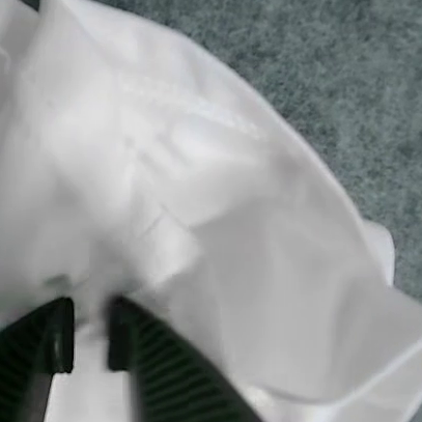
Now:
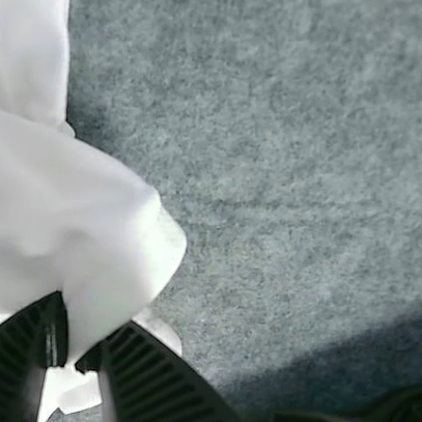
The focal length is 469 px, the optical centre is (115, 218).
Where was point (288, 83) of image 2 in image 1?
out of view
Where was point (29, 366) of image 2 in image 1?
on the gripper
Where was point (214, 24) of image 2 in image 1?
out of view
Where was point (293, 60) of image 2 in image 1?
out of view
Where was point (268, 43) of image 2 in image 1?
out of view
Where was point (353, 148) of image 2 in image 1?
out of view
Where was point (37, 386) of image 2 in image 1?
on the gripper
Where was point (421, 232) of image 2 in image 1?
out of view
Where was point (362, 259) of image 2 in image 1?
out of view
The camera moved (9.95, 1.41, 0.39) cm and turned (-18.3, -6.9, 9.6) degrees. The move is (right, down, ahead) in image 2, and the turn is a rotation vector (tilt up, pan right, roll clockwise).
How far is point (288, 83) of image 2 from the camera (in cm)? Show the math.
In image 1: out of view, so can't triangulate
Depth ~ 14.4 cm
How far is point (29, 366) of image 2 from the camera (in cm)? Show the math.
In image 1: it moves with the camera, so can't triangulate
Depth ~ 10.0 cm
